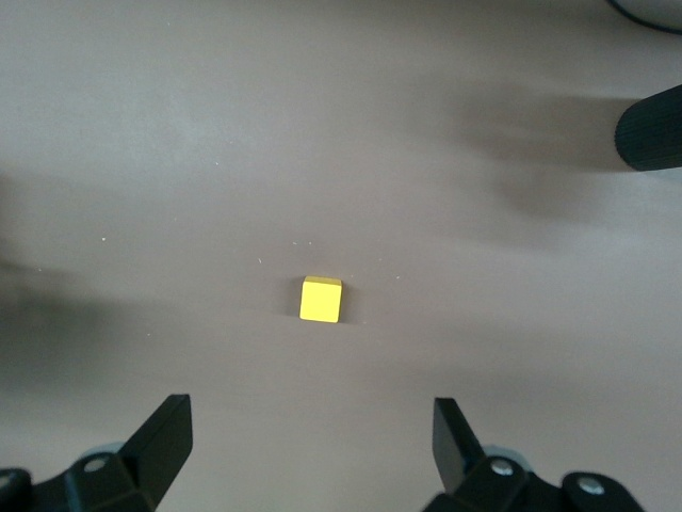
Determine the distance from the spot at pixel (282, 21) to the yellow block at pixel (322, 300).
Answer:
36.6 cm.
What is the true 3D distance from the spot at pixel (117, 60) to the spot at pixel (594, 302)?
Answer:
73.1 cm.
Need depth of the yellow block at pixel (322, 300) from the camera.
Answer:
51.4 cm.
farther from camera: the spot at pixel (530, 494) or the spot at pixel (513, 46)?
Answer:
The spot at pixel (513, 46).
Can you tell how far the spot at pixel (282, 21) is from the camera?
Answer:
53.6 cm.
